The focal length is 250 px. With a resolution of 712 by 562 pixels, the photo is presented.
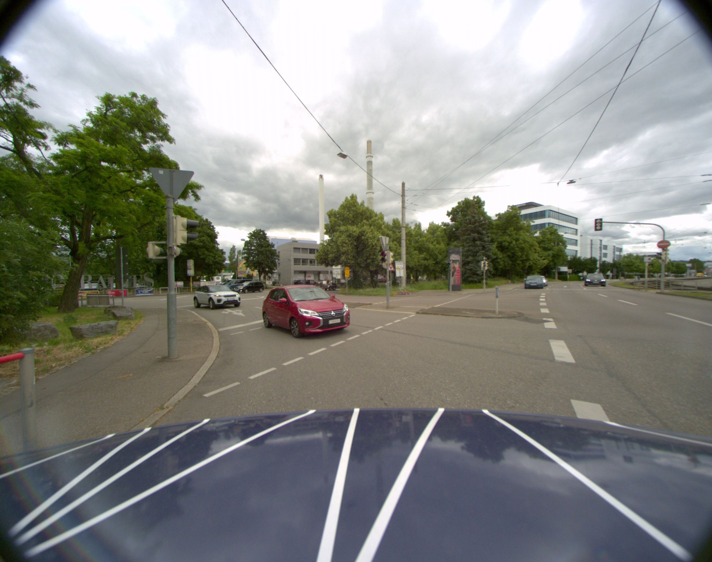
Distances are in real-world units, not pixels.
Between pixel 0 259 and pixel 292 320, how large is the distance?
522 centimetres

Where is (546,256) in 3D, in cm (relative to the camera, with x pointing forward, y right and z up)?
(6289, 4749, 692)

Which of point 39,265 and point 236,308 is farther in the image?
point 236,308

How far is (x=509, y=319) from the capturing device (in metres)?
8.31

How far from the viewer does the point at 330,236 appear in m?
35.0

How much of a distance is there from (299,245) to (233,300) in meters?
58.3

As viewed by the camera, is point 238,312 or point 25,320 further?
point 238,312

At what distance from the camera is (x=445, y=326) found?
7911 mm

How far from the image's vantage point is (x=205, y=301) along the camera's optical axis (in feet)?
56.3

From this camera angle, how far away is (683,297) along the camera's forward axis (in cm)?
1370

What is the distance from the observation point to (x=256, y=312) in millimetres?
14527

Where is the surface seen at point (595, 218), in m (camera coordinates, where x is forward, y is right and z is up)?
(20.99, 20.03, 5.44)

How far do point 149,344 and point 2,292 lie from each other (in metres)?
3.13

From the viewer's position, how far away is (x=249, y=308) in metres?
16.7

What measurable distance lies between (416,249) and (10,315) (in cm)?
5312

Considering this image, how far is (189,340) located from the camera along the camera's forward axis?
7657 millimetres

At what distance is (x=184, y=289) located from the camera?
4103 cm

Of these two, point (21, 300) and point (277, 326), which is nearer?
point (21, 300)

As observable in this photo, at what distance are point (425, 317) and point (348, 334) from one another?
157 inches

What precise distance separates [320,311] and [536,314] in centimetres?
802

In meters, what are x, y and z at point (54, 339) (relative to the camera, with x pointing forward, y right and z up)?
(7.29, -8.82, -1.63)

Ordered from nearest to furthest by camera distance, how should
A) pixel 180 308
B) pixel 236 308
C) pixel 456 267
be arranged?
pixel 236 308, pixel 180 308, pixel 456 267

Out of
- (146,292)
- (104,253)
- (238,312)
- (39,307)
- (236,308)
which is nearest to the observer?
(39,307)
